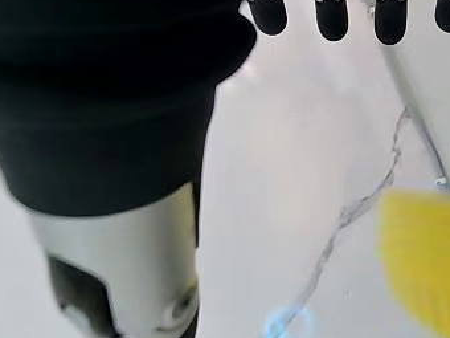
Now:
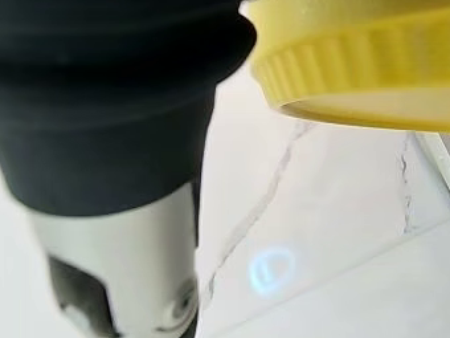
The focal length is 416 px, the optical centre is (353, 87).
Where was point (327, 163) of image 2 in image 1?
[370, 258]
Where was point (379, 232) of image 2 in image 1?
out of view
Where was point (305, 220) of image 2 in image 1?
[344, 319]
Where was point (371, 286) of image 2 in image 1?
out of view
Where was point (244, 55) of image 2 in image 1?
on the gripper
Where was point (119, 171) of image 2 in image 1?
on the gripper
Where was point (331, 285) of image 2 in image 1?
out of view
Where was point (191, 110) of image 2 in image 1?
on the gripper
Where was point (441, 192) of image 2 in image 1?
out of view
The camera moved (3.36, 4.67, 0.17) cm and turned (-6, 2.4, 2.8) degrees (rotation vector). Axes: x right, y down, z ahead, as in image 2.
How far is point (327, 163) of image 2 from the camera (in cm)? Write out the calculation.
Match in image 1: (370, 258)
Lens distortion: small
With the camera's turn undone = (370, 258) rotated by (6, -2.4, -2.8) degrees = (359, 208)
Shift in y = 208 - 163 = 45 px
Pixels from centre = 208 - 87 = 121 px
Depth = (focal length × move down - pixels from centre × move ahead) / shift = (416 × 4.67 - 121 × 0.17) / 45 = (1942.72 - 20.57) / 45 = 1922.15 / 45 = 42.7 cm
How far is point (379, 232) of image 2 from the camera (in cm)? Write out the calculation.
Match in image 1: out of view, so can't triangulate
Depth ≈ 43.1 cm
